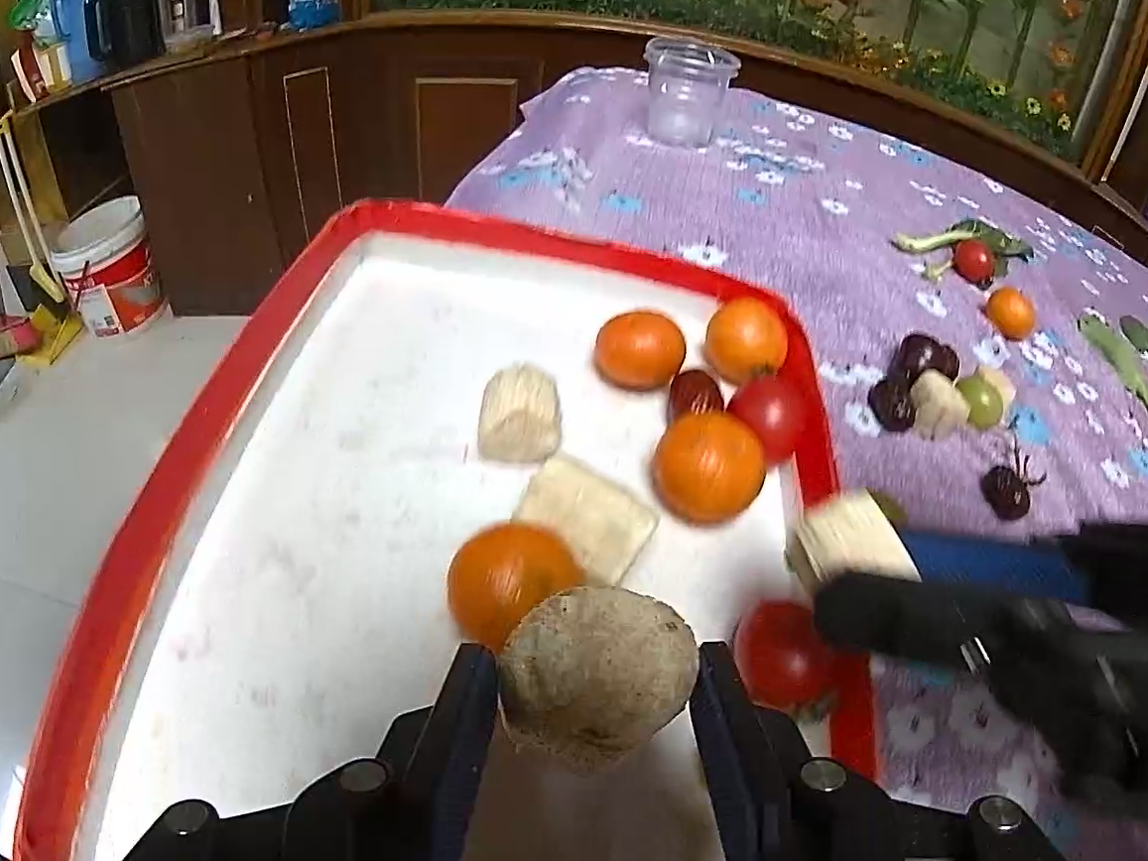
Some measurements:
Comparing the round brownish fruit with the red-rimmed white tray, the nearer to the camera is the round brownish fruit.
In reality, the round brownish fruit is 3.6 cm wide.
